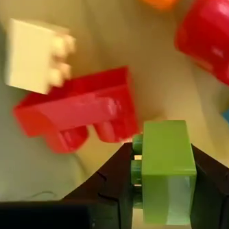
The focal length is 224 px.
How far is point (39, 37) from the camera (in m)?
0.106
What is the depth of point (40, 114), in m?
0.120
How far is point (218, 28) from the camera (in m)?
0.079
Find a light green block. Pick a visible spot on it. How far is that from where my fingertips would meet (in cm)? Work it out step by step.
Where the fingertips would meet: pixel (161, 155), depth ≈ 10.9 cm
Light green block: pixel (162, 169), depth ≈ 7.8 cm
Forward = object depth − fingertip depth = 7.8 − 10.9 = -3.1 cm
Right of the fingertips ≈ -0.2 cm
Down from the fingertips ≈ 0.0 cm
Total distance = √(forward² + right² + down²) = √((-3.1)² + (-0.2)² + 0.0²) = 3.1 cm
